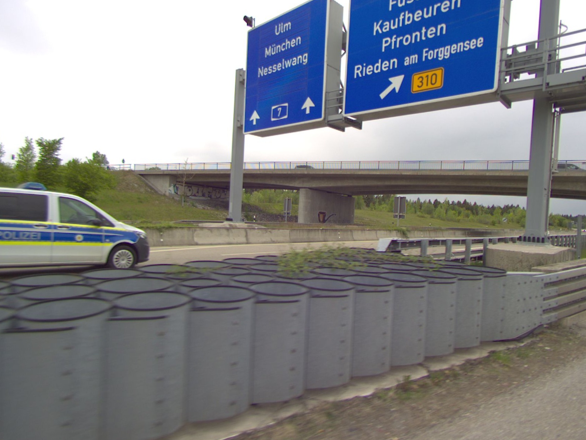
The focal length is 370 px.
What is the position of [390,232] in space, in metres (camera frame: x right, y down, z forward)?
(8.73, 1.10, 32.72)

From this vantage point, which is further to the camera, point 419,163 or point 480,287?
point 419,163

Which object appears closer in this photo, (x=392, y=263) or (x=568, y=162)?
(x=392, y=263)

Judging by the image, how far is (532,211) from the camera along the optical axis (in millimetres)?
10912

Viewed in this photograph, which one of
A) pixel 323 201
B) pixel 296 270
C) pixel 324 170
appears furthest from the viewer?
pixel 323 201

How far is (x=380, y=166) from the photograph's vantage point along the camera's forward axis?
155 feet

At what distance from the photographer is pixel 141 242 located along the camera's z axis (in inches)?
366

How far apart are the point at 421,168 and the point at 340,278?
4490 cm

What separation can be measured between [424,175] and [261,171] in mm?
22695

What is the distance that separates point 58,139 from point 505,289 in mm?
48423

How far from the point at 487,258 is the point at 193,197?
196 feet

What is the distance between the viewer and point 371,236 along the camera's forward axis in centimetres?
3043

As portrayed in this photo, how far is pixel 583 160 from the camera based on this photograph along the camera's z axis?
3927 cm

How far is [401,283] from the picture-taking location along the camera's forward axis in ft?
13.3

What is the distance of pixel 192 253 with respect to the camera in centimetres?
1459

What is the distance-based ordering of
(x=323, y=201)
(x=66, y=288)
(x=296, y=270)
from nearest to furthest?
1. (x=296, y=270)
2. (x=66, y=288)
3. (x=323, y=201)

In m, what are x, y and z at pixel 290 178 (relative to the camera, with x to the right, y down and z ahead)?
(-0.37, -5.93, 54.34)

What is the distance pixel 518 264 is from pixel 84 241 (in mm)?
10536

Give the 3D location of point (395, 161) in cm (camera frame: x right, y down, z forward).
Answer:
(1299, -717, 4659)

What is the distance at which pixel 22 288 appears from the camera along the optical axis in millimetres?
7023

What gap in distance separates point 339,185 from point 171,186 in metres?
29.2

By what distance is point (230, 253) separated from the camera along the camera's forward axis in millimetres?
15417

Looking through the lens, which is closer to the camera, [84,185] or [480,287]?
[480,287]
